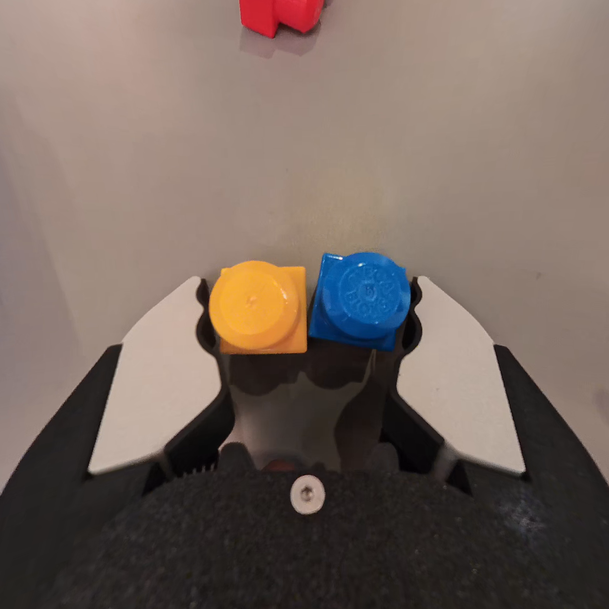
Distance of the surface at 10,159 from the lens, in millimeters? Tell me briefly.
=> 153 millimetres from the camera.
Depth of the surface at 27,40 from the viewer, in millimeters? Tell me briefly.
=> Estimated at 161 millimetres.
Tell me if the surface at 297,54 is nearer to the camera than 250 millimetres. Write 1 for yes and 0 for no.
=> 1
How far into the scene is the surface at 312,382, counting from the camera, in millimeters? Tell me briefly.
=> 137 millimetres or so.
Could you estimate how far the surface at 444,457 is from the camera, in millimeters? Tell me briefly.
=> Looks like 61 millimetres.
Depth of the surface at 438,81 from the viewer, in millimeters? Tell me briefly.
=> I'd estimate 153 millimetres.
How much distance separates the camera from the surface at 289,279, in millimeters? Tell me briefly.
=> Looks like 87 millimetres.
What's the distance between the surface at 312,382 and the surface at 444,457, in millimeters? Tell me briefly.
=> It's about 80 millimetres.
